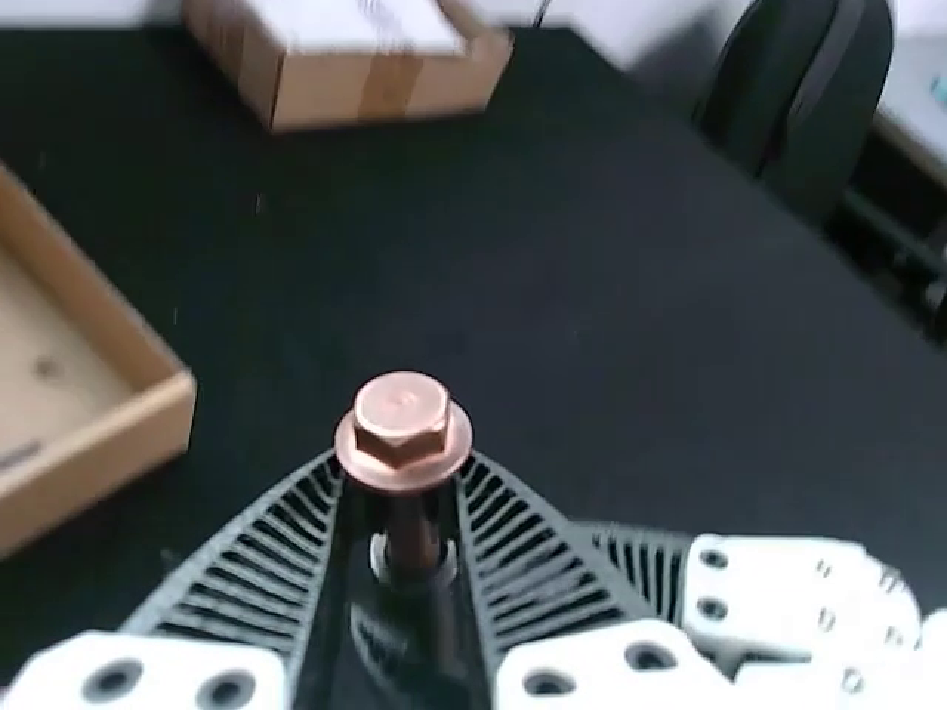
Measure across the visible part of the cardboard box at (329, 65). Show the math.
True size ≈ 20.0 cm
Opposite edges: (219, 65), (505, 65)
Size in pixels = 505 - 219 = 286 px
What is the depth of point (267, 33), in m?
0.37
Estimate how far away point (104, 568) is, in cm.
21.8
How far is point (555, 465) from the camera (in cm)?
31.9
